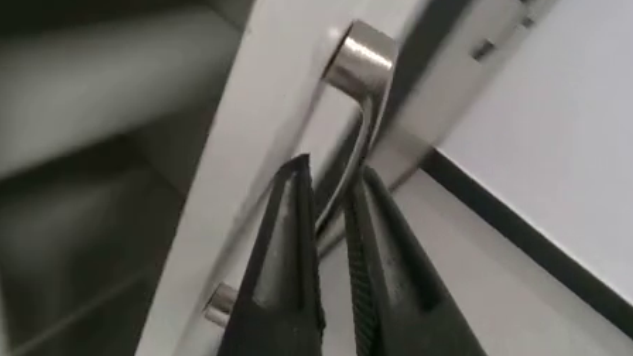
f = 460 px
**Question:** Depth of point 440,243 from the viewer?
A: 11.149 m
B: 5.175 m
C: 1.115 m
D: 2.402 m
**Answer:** C

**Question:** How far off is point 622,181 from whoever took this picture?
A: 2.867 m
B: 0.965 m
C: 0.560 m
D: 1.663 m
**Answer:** B

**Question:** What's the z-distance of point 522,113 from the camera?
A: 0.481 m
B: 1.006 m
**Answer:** B

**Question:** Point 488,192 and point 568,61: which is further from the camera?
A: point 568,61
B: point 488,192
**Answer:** B

